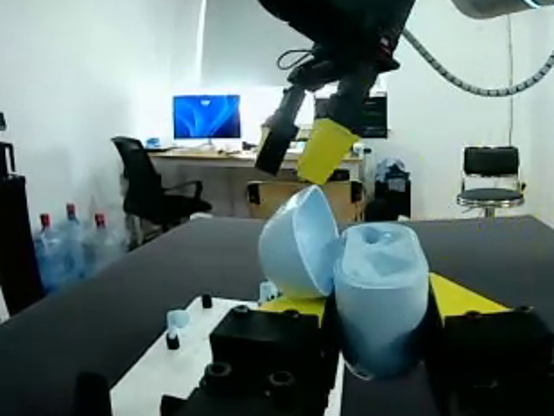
Euclidean distance the surface at x=142, y=253 to the surface at x=337, y=192: 3.5 ft
range to the surface at x=196, y=95: 9.6 ft
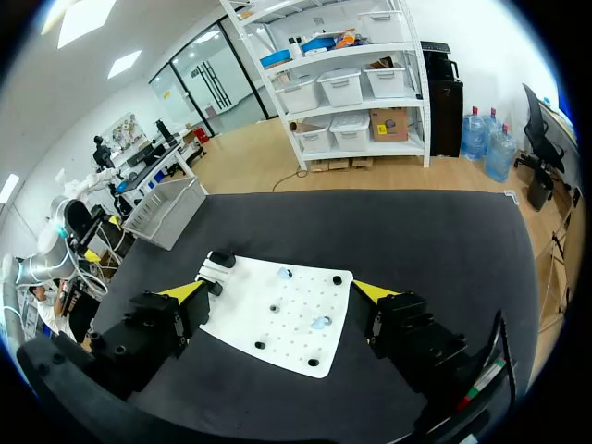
Euclidean distance the surface at x=141, y=114 to the surface at x=227, y=102: 7.4 ft
range to the surface at x=295, y=260: 1.1 ft
